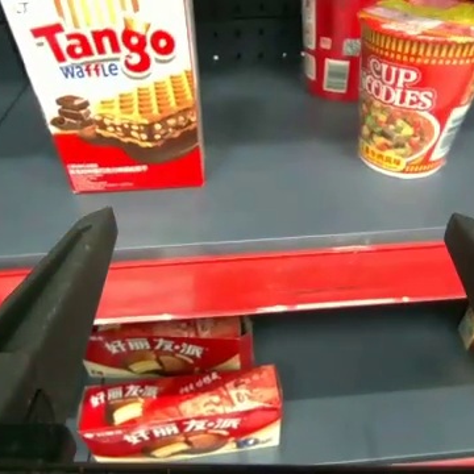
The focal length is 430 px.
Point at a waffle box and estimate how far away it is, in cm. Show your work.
Pixel: (124, 92)
Opposite edges: (36, 97), (198, 87)
Span in pixels = √((198 − 36)² + (97 − 87)²) = 162 px
Real span ≈ 10.0 cm
Distance = focal length × real span / span in pixels = 430 × 10.0 / 162 = 26.5 cm
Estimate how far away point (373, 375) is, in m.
0.668
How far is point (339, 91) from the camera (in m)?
0.417
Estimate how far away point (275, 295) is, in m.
0.283
